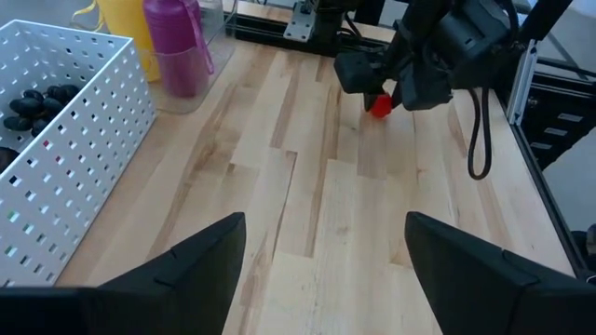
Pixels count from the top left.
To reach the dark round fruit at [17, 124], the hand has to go left.
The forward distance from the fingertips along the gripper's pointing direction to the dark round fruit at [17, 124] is 24.7 cm.
